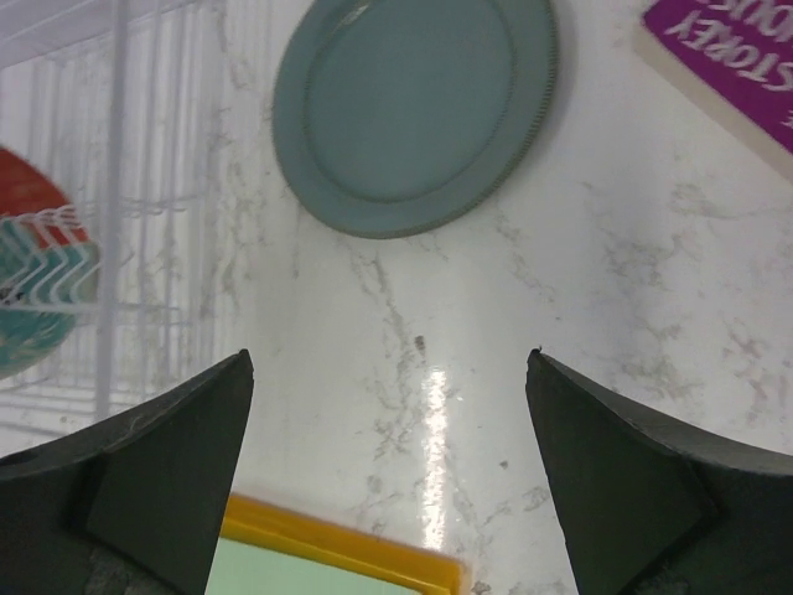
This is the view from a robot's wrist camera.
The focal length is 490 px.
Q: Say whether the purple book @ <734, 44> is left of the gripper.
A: nope
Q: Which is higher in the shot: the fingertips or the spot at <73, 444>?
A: the fingertips
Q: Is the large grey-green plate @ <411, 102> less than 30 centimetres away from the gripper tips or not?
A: yep
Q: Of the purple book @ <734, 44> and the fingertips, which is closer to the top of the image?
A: the purple book @ <734, 44>
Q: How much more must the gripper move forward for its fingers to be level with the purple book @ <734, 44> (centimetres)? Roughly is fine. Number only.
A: 18
